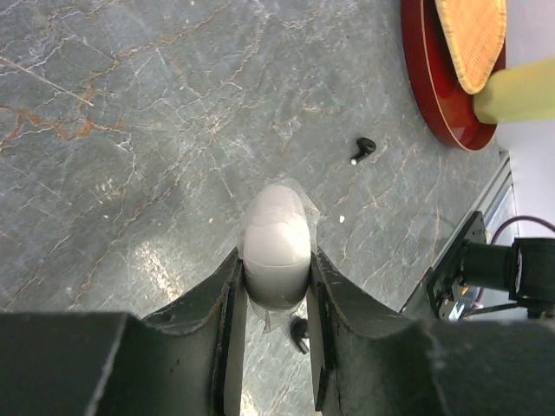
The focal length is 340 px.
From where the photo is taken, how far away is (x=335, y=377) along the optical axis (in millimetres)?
68

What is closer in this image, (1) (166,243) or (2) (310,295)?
(2) (310,295)

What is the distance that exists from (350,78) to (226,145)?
0.16 m

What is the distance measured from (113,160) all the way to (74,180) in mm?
21

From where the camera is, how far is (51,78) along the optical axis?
6.25 inches

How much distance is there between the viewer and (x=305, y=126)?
0.28 meters

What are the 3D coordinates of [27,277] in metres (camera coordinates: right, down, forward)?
(-0.118, 0.032, 0.155)

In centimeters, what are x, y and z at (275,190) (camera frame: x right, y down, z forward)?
(-0.3, -0.8, 14.8)

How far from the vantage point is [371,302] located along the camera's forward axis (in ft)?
0.29

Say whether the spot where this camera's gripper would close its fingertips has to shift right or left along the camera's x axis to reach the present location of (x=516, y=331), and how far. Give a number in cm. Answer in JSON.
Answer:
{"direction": "right", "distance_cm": 2.5}

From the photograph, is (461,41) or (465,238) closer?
(461,41)

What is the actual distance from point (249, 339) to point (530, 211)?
70.7 cm

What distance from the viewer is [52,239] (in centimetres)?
16.1

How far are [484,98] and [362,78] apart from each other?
27.5 cm

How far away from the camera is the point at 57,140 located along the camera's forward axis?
161 mm

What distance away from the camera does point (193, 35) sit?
207mm

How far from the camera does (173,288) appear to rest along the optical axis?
20.4 cm

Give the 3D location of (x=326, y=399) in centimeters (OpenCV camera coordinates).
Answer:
(1.0, 4.5, 8.0)

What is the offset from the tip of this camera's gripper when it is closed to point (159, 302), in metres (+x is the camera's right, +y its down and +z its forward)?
(-0.070, 0.036, 0.049)

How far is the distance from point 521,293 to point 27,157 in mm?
489

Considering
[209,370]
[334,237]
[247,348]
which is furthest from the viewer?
[334,237]

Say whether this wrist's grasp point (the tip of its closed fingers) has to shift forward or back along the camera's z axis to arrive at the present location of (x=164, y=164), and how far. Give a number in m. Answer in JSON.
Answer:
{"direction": "forward", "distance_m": 0.048}

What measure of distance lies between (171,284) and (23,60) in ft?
0.44

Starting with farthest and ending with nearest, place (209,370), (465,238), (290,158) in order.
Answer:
(465,238)
(290,158)
(209,370)

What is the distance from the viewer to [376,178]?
0.35 meters

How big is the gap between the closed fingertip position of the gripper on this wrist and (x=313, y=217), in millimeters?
132

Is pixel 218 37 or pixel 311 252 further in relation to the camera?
pixel 218 37
